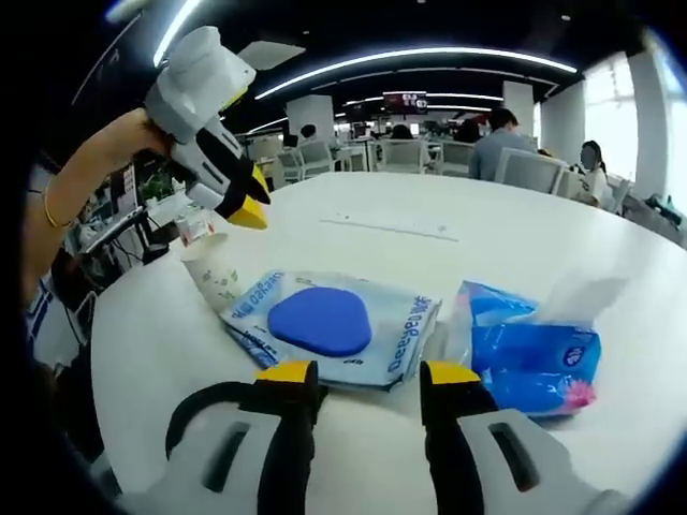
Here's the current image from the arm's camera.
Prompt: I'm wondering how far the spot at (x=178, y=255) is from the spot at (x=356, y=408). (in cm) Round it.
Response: Just about 55 cm.

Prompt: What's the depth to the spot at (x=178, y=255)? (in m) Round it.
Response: Approximately 0.43 m.

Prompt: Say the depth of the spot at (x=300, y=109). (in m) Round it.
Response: 4.56 m from the camera.

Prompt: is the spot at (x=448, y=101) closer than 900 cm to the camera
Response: Yes

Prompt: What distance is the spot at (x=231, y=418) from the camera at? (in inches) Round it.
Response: 2 in or so.

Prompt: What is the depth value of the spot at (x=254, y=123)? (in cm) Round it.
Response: It's roughly 438 cm from the lens.

